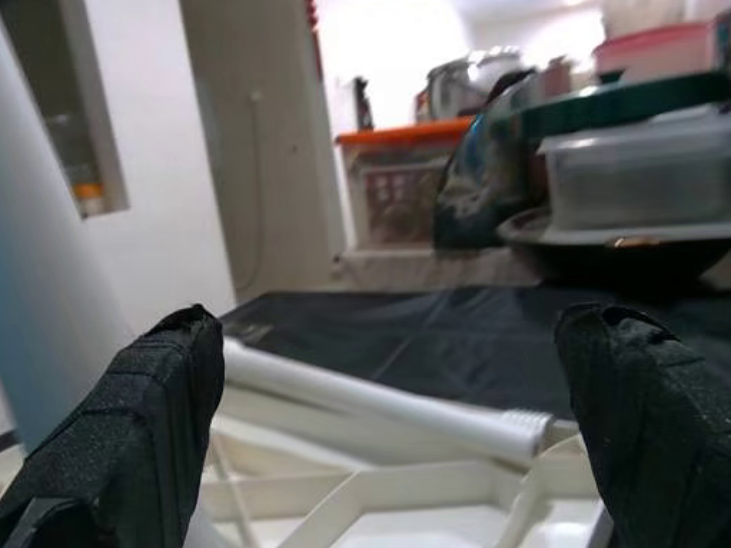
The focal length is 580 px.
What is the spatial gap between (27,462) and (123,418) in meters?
0.011

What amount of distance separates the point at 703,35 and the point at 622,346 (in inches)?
40.27

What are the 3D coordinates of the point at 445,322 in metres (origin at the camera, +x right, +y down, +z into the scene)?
(0.105, 0.064, 0.773)

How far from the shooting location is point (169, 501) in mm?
75

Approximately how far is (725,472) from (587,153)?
2.613 ft

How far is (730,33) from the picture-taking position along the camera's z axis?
2.700ft

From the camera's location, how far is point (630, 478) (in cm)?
8.2

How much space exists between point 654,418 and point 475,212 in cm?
107.2

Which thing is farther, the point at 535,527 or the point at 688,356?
the point at 535,527

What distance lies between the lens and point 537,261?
849mm

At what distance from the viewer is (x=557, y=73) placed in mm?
1103

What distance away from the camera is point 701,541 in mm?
69

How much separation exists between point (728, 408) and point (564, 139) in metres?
0.806

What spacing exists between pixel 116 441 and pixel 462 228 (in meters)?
1.096

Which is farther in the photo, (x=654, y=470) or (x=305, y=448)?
(x=305, y=448)

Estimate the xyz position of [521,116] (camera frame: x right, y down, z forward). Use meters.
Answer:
(0.236, -0.240, 0.886)

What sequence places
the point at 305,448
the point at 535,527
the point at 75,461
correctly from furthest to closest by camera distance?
the point at 305,448 > the point at 535,527 > the point at 75,461

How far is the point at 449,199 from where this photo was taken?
1.134 metres

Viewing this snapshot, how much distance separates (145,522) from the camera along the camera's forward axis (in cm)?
6.8

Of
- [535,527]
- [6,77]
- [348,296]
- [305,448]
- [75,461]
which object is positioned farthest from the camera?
[348,296]

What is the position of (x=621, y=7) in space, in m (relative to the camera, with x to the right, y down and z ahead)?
(0.496, -0.516, 1.132)

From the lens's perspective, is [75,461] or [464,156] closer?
[75,461]

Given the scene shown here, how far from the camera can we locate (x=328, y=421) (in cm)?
45.5
